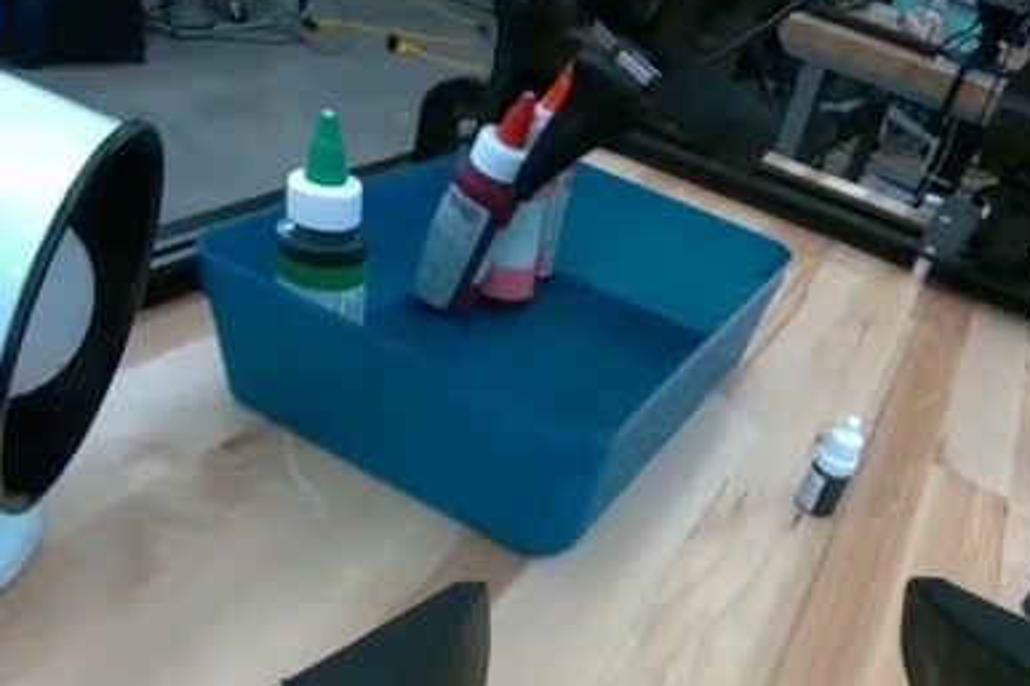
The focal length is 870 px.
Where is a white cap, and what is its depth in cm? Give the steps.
Location: (326, 206)
Edge pixels: (286, 200), (361, 200)
Size in the image = 361 - 286 = 75 px
Real size ≈ 2.7 cm
Distance from the camera = focal length · real size / size in the image = 870 · 2.7 / 75 = 31.3 cm
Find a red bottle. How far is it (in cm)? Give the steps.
Location: (478, 201)
Edge pixels: (435, 307), (524, 93)
Size in the image = √((524 - 435)² + (307 - 93)²) = 232 px
Real size ≈ 11.9 cm
Distance from the camera = focal length · real size / size in the image = 870 · 11.9 / 232 = 44.6 cm
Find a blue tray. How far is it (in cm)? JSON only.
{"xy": [502, 412], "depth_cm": 29.9}
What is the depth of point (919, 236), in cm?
74.1
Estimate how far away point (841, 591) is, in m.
0.367
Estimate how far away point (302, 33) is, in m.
4.024
